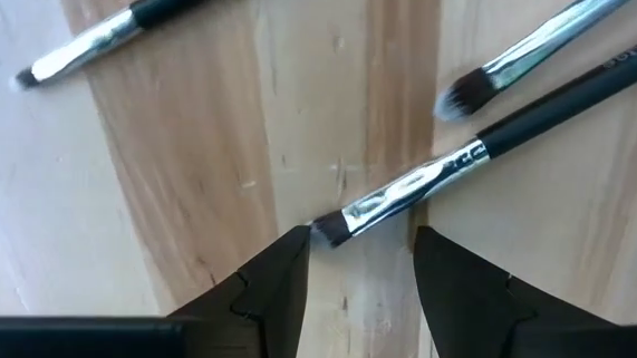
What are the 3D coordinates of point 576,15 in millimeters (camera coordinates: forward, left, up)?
(80, -58, 37)

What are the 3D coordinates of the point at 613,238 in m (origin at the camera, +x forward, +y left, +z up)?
(0.101, -0.086, -0.017)

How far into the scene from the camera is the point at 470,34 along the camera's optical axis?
84mm

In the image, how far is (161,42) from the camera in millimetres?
90

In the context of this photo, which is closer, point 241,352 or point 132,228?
point 241,352

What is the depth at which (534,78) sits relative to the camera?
0.09m

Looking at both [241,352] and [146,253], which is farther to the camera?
[146,253]

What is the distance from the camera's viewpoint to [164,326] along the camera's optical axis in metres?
0.04

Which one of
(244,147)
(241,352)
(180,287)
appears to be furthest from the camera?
(180,287)

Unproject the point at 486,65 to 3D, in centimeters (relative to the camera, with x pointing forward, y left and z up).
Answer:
(8.6, -4.1, 2.7)

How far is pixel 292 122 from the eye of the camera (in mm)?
96

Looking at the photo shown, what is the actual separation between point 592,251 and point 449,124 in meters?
0.06

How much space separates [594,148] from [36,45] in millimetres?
145

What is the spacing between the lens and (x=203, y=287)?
12.0cm

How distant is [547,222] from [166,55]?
0.11m

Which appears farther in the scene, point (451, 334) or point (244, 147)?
point (244, 147)

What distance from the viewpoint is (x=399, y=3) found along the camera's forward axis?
0.273ft

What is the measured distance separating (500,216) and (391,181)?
3.4 centimetres

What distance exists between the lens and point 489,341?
6.4 centimetres

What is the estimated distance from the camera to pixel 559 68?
0.09 metres

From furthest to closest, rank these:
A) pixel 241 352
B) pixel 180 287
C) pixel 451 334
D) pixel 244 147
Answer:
1. pixel 180 287
2. pixel 244 147
3. pixel 451 334
4. pixel 241 352

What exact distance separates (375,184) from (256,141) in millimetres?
35

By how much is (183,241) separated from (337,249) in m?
0.05
